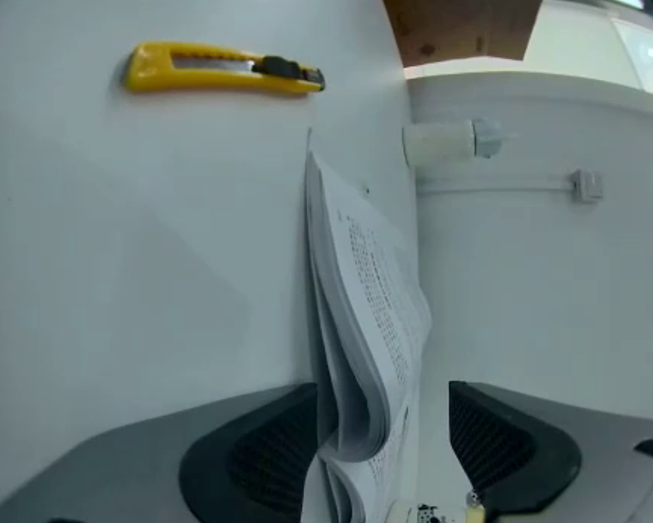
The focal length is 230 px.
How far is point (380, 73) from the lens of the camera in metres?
0.282

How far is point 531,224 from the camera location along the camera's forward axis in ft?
1.487

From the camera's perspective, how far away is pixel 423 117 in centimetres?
58.2

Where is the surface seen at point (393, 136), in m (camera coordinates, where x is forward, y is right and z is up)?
(0.335, 0.100, 0.204)

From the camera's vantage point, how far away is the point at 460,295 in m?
0.558

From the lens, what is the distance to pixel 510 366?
482mm

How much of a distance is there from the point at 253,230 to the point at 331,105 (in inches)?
4.89

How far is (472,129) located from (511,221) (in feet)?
1.018

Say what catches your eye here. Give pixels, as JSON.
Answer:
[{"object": "yellow utility knife", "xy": [222, 68]}]

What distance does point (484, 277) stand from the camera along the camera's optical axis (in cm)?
52.4

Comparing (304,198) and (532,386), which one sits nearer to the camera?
(304,198)

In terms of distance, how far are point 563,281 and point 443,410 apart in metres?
0.546

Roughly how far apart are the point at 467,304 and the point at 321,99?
61.3 cm

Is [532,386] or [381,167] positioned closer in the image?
[381,167]

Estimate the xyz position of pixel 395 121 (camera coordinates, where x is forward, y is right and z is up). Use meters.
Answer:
(0.352, 0.108, 0.246)

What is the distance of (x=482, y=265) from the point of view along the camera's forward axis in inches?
20.68

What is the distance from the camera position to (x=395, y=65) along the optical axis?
396 mm

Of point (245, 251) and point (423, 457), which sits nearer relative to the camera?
point (245, 251)
